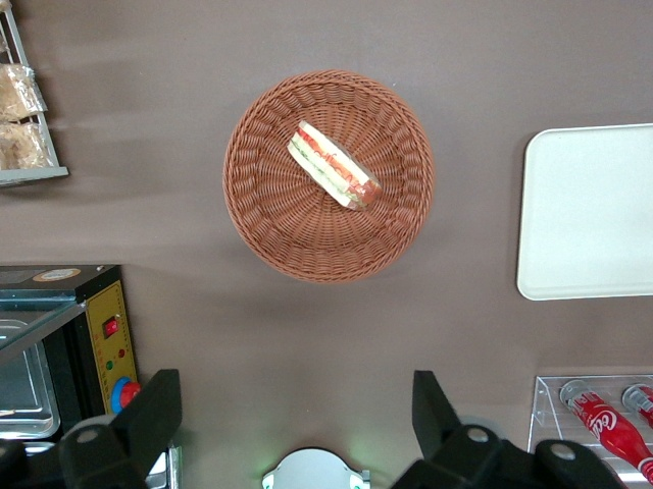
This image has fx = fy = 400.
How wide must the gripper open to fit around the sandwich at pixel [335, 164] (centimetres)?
Around 5.1 centimetres across.
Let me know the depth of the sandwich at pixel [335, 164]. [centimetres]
Its depth is about 49.4 centimetres.
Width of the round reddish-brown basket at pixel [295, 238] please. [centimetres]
29.1 centimetres or so.
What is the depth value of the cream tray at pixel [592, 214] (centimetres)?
Somewhere near 60.6 centimetres.
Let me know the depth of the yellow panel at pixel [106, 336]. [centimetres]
Depth: 60.2 centimetres.
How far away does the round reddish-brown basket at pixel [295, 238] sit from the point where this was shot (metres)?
I'd say 0.614 metres.
